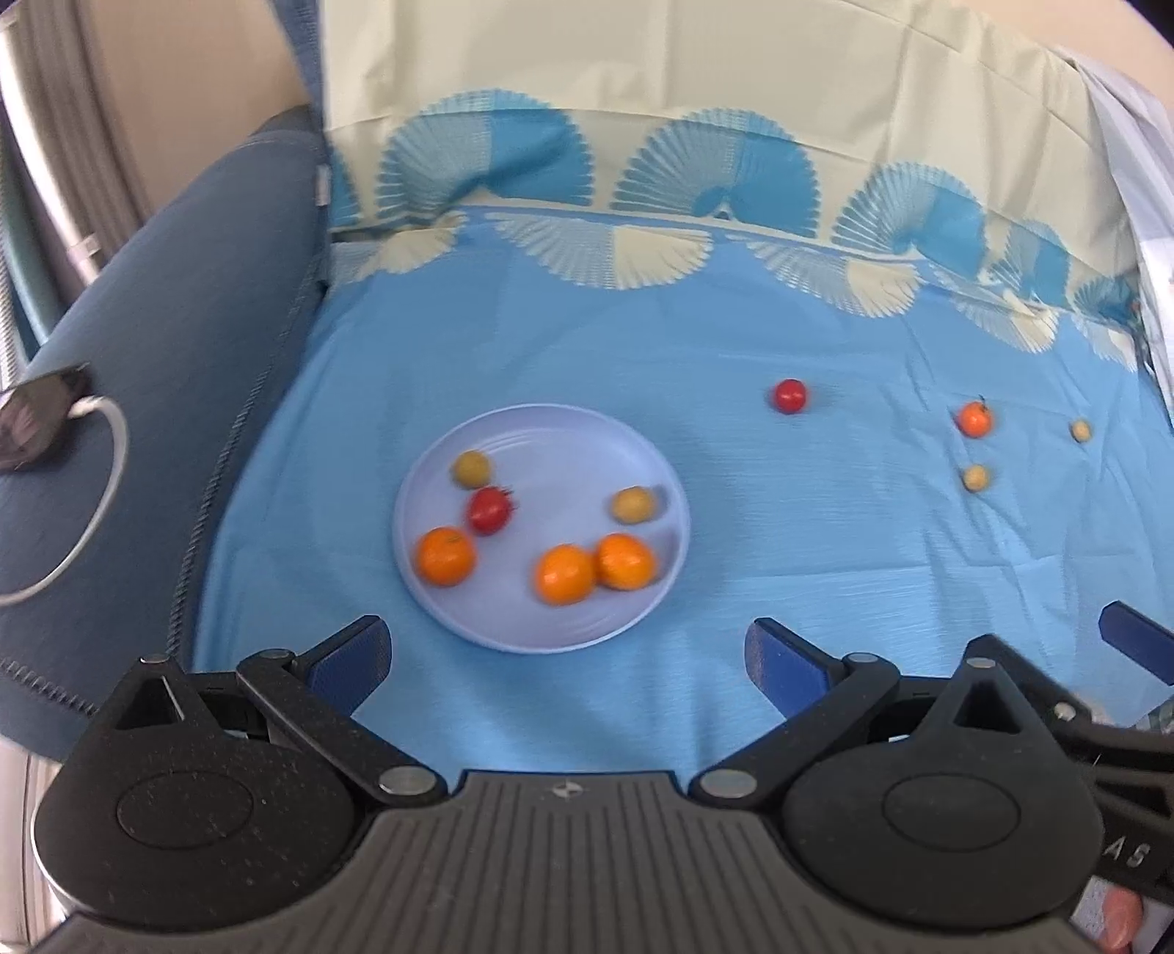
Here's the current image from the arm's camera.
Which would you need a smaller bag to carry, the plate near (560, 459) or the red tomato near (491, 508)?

The red tomato

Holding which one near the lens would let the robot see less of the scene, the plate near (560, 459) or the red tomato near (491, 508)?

The plate

